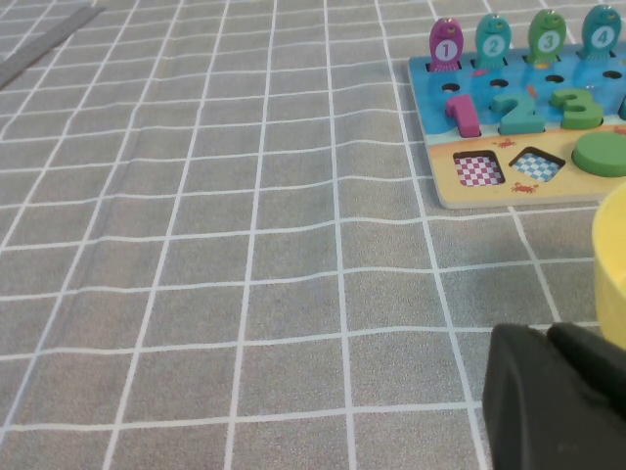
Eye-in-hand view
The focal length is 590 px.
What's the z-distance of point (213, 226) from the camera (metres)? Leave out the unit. 0.372
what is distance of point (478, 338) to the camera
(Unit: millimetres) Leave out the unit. 281
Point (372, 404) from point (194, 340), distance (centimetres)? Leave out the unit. 9.8
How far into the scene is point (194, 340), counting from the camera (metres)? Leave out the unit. 0.301
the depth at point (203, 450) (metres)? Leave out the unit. 0.253
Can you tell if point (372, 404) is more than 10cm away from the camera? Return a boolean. true
